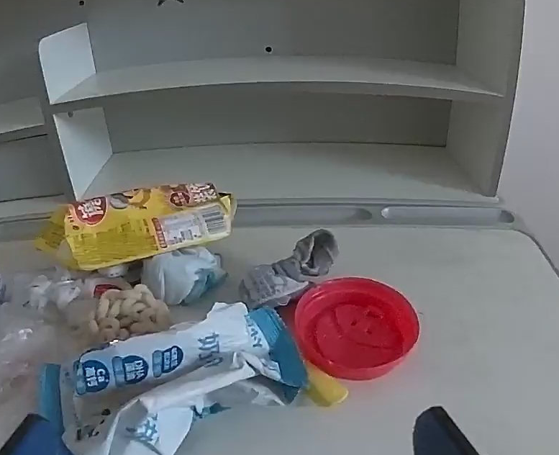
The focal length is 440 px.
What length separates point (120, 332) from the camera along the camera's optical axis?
265mm

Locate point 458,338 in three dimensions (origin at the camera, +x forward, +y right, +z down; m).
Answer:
(0.295, 0.132, 0.076)

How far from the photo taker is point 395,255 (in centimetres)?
38.0

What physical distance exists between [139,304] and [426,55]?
474 mm

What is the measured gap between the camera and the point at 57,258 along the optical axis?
30.4 centimetres

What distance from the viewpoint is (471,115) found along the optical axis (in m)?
0.508

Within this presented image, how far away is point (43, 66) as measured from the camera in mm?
391

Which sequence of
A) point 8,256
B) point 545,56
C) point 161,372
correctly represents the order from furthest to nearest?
point 545,56
point 8,256
point 161,372

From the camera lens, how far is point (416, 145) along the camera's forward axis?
23.66 inches

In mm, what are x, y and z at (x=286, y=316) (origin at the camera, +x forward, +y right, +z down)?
(308, 5, 62)

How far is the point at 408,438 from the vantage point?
229mm

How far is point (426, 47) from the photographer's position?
52.6 cm

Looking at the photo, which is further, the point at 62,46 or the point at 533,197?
the point at 533,197

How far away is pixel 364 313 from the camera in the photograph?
1.018 feet

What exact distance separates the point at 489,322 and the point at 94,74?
528 millimetres

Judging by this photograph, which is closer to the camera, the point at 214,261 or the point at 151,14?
the point at 214,261

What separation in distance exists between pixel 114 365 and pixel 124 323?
65 millimetres

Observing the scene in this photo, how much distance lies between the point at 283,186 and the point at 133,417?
0.340 meters

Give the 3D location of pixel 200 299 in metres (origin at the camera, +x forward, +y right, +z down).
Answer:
(0.333, -0.061, 0.055)

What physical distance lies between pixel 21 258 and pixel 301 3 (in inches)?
17.05

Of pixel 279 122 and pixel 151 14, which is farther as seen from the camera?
pixel 279 122

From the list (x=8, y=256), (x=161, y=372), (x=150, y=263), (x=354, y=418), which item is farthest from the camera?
(x=8, y=256)

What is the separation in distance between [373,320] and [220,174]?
11.21 inches
